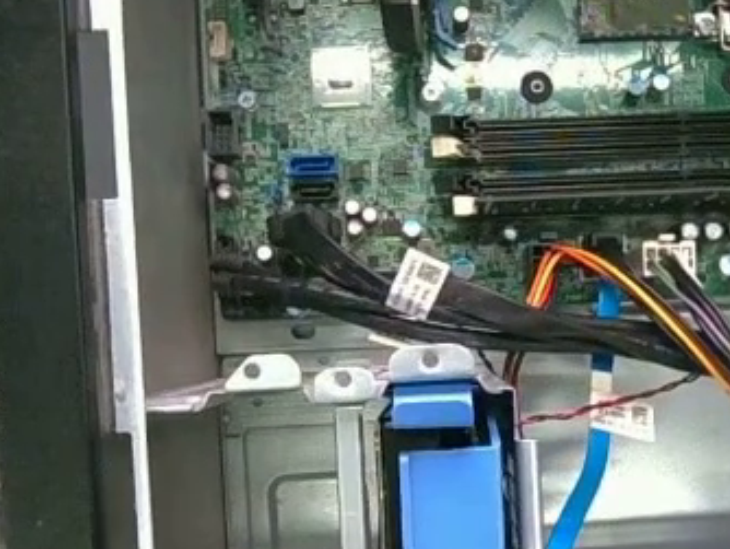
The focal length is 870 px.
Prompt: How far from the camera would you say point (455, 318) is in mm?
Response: Estimated at 251 mm.

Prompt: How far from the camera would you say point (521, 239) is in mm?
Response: Estimated at 313 mm.

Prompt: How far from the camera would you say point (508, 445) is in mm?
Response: Estimated at 186 mm.

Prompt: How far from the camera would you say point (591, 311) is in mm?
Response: Estimated at 289 mm.

